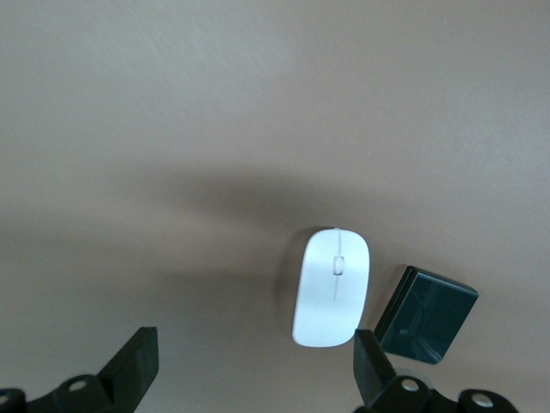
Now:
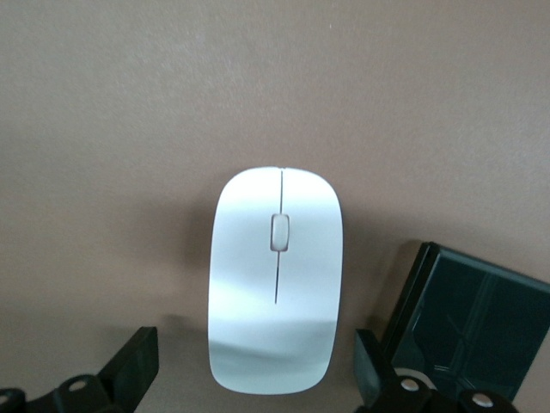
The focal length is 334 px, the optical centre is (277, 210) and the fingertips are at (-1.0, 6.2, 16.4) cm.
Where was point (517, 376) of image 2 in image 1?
[449, 336]
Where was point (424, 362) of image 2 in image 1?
[394, 328]
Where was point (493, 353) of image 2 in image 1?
[437, 323]
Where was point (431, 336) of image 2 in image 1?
[403, 311]
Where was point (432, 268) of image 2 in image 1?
[412, 282]
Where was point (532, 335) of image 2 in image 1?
[460, 314]
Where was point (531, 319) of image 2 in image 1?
[460, 306]
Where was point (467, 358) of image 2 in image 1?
[423, 323]
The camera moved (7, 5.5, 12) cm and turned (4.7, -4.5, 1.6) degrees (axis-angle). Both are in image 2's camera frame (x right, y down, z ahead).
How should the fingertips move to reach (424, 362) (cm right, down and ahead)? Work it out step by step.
Same point in image 1: (394, 328)
Lens distortion: small
With the camera's turn undone = (394, 328) rotated by (-4.7, 4.5, -1.6) degrees = (433, 360)
Parallax in x = 433 - 424 = 9 px, too small to triangulate
Estimated depth: about 15.8 cm
Right of the camera = (x - centre x) * depth / focal length = (424 - 277) * 15.8 / 334 = 7.0 cm
Down from the camera = (y - centre y) * depth / focal length = (362 - 210) * 15.8 / 334 = 7.2 cm
From the fingertips = (right, down, depth) - fingertips = (7.0, 7.2, 15.8) - (-1.0, 6.2, 16.4) = (8.0, 1.0, -0.6) cm
Between the fingers? no
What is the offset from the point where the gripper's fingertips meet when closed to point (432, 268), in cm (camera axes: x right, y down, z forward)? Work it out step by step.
Same point in image 1: (412, 282)
Lens distortion: small
With the camera's turn undone = (412, 282) rotated by (-4.7, 4.5, -1.6) degrees = (449, 310)
Parallax in y = 310 - 268 = 42 px
Pixels from centre = 310 - 210 = 100 px
Depth = (focal length * move down - pixels from centre * move ahead) / parallax = (334 * 5.5 - 100 * 12) / 42 = (1837 - 1200) / 42 = 637 / 42 = 15.2 cm
Right of the camera = (x - centre x) * depth / focal length = (432 - 277) * 15.2 / 334 = 7.1 cm
Down from the camera = (y - centre y) * depth / focal length = (268 - 210) * 15.2 / 334 = 2.6 cm
From the fingertips = (right, down, depth) - fingertips = (7.1, 2.6, 15.2) - (-1.0, 6.2, 16.4) = (8.1, -3.6, -1.2) cm
Between the fingers? no
